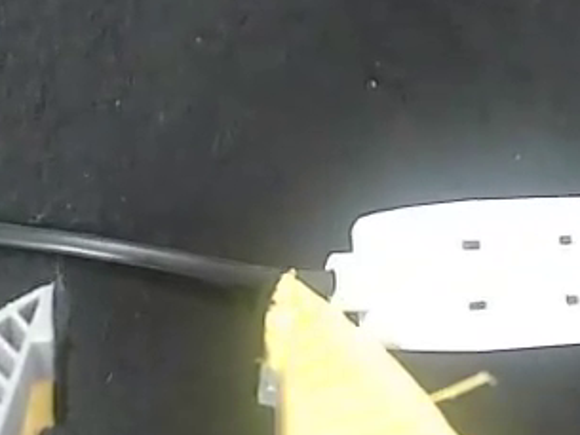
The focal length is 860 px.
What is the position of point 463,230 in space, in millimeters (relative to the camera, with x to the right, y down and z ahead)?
(34, 3, 179)

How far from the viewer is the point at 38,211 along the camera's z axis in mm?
171

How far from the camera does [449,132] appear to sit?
0.202 meters

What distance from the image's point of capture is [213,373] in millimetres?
177

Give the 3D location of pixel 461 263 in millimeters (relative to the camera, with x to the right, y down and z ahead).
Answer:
(33, 9, 177)

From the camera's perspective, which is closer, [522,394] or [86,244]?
[86,244]

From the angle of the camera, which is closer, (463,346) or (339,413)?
(339,413)

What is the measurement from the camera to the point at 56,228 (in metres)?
0.171

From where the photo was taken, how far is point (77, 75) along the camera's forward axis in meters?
0.177

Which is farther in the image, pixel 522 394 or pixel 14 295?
pixel 522 394

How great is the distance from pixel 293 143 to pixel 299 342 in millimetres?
89

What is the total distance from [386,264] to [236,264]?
0.099 ft

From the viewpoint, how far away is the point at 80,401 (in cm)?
16.8

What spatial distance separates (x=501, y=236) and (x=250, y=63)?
0.063 meters

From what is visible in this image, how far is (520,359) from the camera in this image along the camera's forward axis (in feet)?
0.649

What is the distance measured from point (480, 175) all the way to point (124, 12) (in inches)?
3.41

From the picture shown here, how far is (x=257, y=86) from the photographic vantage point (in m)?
0.189

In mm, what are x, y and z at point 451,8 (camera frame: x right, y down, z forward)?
(37, -48, 207)

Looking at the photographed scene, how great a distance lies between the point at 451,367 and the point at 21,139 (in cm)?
10.2

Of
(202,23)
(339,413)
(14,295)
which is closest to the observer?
(339,413)

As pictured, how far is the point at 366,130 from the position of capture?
196 mm

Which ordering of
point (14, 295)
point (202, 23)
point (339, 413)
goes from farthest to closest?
1. point (202, 23)
2. point (14, 295)
3. point (339, 413)

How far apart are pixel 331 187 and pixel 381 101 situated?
2.3 cm
